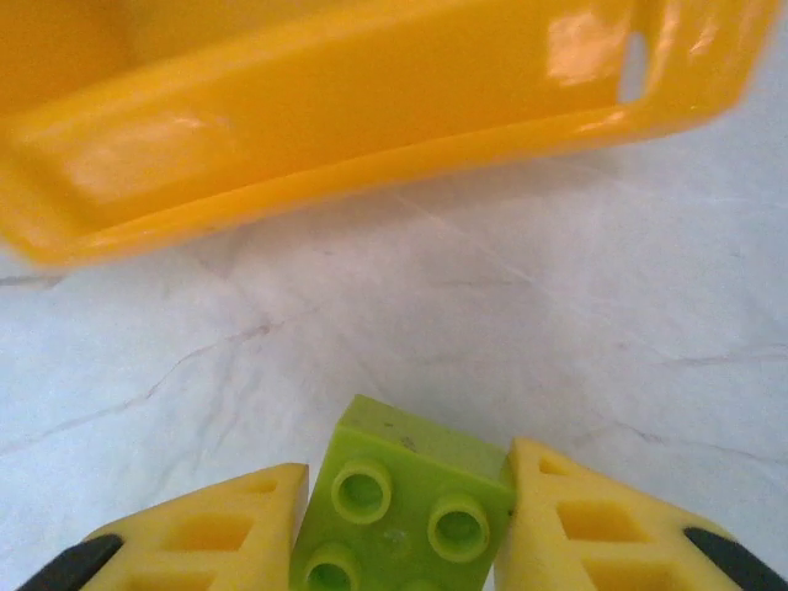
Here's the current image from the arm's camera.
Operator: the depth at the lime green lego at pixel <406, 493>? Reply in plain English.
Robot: The camera sees the lime green lego at pixel <406, 493> at a depth of 7.6cm.
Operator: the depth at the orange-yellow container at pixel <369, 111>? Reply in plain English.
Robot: The camera sees the orange-yellow container at pixel <369, 111> at a depth of 6.3cm.
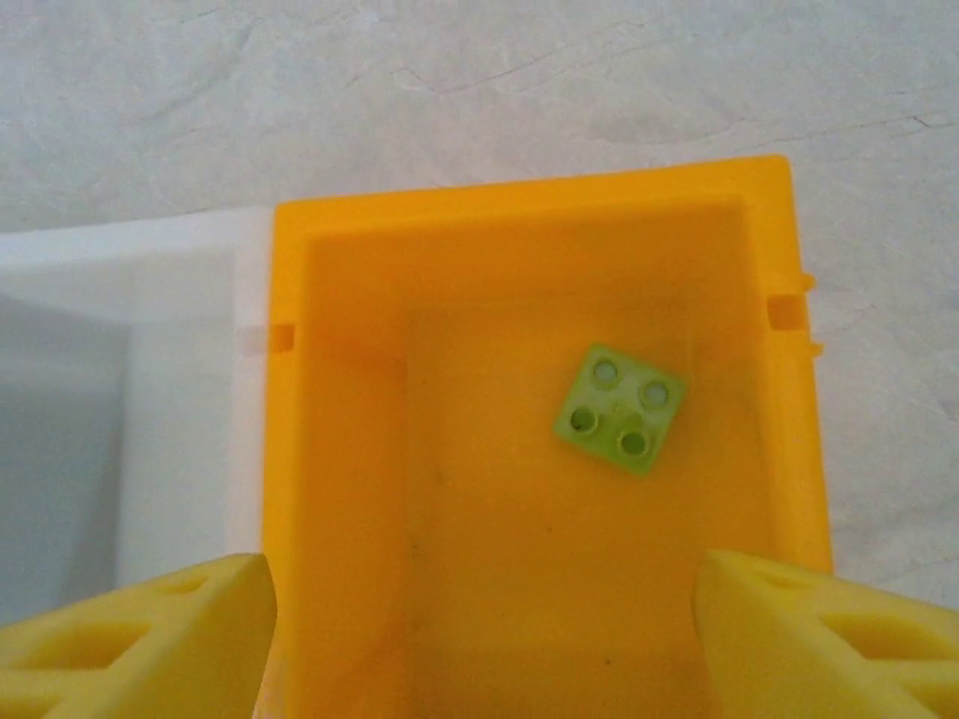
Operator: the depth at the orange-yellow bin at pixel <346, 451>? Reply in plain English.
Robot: The camera sees the orange-yellow bin at a depth of 16.0cm.
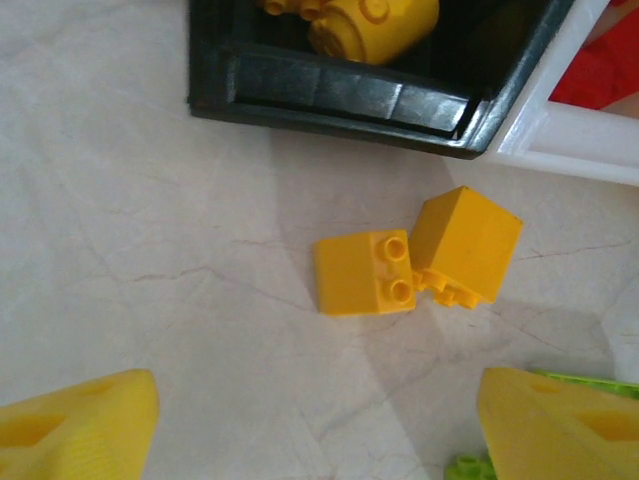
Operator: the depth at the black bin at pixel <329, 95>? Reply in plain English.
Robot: The camera sees the black bin at pixel <329, 95> at a depth of 14.3cm.
